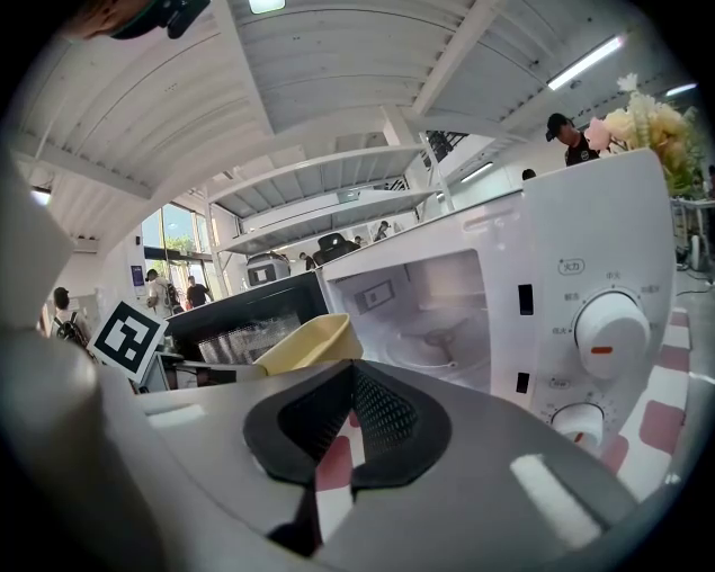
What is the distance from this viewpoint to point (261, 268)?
120.0 centimetres

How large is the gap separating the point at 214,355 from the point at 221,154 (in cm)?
234.3

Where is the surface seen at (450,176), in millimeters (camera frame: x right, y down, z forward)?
(2441, -2842, 3624)

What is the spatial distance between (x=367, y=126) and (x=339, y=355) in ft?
8.38

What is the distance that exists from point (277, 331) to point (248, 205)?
1610 mm

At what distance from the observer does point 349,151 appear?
1120mm

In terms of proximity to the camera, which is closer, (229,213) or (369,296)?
(369,296)

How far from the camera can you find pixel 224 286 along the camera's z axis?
3.487 feet

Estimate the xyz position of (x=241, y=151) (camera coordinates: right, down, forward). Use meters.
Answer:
(-1.329, -1.536, 1.394)

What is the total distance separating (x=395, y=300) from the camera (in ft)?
1.58

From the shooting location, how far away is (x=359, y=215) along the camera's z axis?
4.815 feet

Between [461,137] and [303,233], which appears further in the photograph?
[461,137]

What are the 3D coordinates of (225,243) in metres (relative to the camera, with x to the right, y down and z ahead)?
(-0.967, -0.306, 1.040)

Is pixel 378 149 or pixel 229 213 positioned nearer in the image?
pixel 378 149

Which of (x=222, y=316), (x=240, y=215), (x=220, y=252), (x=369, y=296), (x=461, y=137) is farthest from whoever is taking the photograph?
(x=461, y=137)

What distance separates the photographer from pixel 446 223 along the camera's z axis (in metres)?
0.12

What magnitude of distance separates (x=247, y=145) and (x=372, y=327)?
2.34 m

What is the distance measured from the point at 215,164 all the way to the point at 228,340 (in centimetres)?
234.1

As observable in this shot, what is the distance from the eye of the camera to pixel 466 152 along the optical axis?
2718mm

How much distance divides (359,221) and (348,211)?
0.43 metres

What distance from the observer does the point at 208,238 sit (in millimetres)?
1012

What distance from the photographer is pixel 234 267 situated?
187.22 inches

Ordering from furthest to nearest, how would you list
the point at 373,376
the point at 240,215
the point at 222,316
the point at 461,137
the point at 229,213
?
the point at 461,137
the point at 240,215
the point at 229,213
the point at 222,316
the point at 373,376
